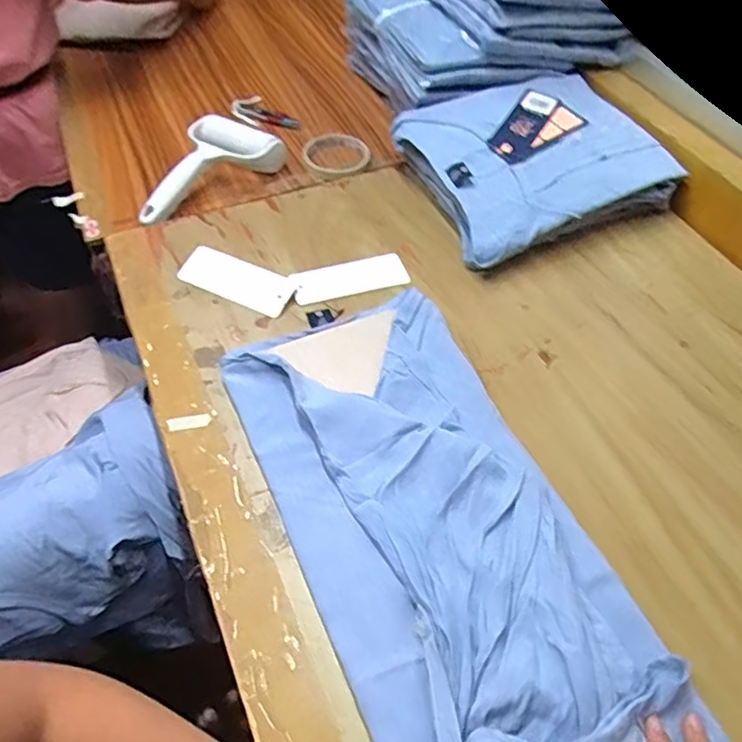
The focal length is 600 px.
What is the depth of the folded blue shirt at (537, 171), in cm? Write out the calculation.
Edges: (391, 126), (685, 176)
Actual size: about 34.2 cm
Size in the image = sqrt((685 - 391)^2 + (176 - 126)^2) = 298 px
Depth = focal length * actual size / size in the image = 600 * 34.2 / 298 = 68.9 cm
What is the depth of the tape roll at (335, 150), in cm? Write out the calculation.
Edges: (303, 160), (369, 149)
Actual size: about 8.4 cm
Size in the image = sqrt((369 - 303)^2 + (160 - 149)^2) = 67 px
Depth = focal length * actual size / size in the image = 600 * 8.4 / 67 = 75.2 cm
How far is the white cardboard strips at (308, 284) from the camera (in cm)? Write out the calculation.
Edges: (177, 274), (410, 283)
Actual size: about 23.7 cm
Size in the image = sqrt((410 - 177)^2 + (283 - 274)^2) = 233 px
Depth = focal length * actual size / size in the image = 600 * 23.7 / 233 = 61.0 cm
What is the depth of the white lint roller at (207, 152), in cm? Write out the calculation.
Edges: (138, 216), (286, 152)
Actual size: about 18.5 cm
Size in the image = sqrt((286 - 138)^2 + (216 - 152)^2) = 161 px
Depth = focal length * actual size / size in the image = 600 * 18.5 / 161 = 68.9 cm
